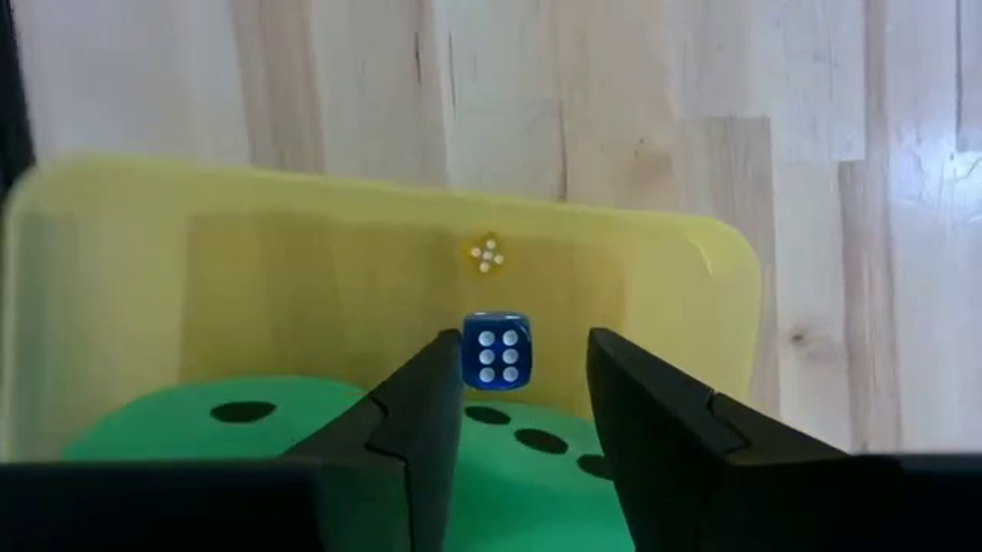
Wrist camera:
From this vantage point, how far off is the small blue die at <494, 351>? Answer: 127 mm
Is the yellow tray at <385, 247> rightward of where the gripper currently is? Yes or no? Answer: No
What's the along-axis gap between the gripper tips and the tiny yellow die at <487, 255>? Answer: 87 mm
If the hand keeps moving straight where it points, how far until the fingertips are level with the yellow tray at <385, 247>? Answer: 84 mm
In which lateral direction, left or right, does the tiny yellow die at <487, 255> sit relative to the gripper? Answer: Left
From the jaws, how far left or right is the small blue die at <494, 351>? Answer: 9 mm left
